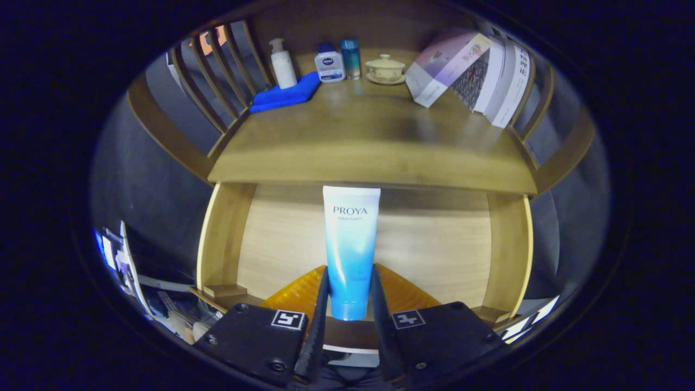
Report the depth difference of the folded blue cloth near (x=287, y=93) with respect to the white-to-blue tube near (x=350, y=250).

The folded blue cloth near (x=287, y=93) sits 15.7 cm further back.

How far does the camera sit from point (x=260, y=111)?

Point (x=260, y=111) sits about 29.5 cm away.

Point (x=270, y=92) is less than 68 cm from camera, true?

Yes.

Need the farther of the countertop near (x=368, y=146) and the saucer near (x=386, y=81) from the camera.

It would be the saucer.

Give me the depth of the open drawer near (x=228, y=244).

Maybe 24.1 cm.

